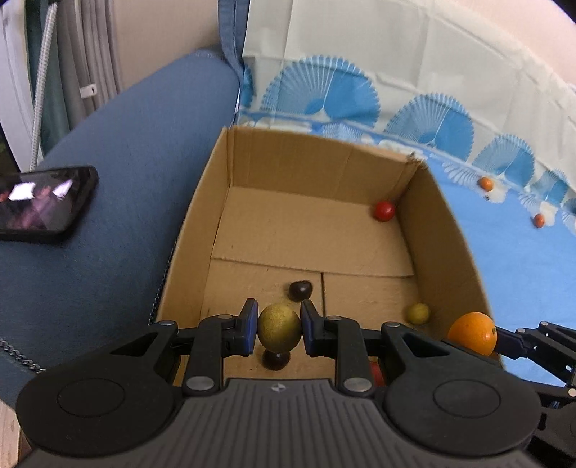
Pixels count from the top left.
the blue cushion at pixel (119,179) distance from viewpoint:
21 centimeters
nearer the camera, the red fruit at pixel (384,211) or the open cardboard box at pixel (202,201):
the open cardboard box
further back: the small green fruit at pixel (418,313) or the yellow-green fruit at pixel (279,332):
the small green fruit
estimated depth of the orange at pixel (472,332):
14 centimeters
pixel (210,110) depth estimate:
38 centimeters
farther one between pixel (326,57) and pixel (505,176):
pixel (505,176)
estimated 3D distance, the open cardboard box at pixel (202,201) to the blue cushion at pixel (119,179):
9 centimeters
